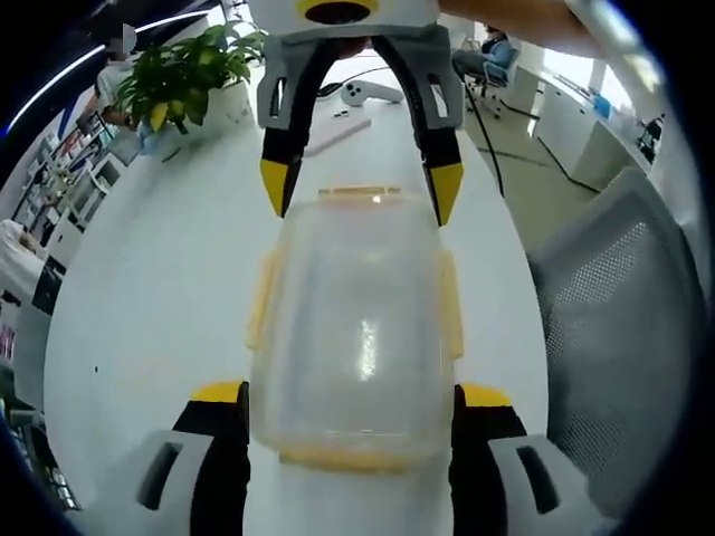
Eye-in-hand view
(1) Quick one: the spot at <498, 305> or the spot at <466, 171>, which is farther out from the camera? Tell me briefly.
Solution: Looks like the spot at <466, 171>.
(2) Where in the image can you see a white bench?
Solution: <156, 302>
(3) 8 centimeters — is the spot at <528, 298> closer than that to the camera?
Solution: No.
